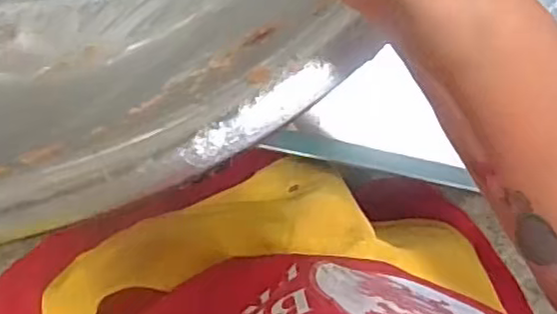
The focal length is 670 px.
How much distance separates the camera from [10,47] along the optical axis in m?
0.472

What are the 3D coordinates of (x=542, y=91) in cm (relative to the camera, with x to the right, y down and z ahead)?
(8.5, -2.1, 20.6)

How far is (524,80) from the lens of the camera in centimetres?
20.3

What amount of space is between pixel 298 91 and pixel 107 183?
0.091 metres

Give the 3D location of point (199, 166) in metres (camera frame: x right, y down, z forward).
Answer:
(-0.034, 0.004, 0.294)

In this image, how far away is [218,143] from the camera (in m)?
0.294

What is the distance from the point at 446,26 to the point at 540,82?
1.53 inches

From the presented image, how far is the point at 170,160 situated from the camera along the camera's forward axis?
11.55 inches

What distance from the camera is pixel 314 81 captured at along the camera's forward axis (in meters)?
0.293

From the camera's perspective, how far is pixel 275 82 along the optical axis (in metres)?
0.294

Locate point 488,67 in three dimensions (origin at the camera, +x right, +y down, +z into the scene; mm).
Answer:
(66, -28, 201)

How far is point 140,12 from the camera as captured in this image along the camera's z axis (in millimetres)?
478

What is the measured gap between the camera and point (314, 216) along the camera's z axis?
0.399 metres

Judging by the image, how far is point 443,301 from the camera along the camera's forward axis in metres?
0.296

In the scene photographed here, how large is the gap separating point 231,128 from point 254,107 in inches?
0.53
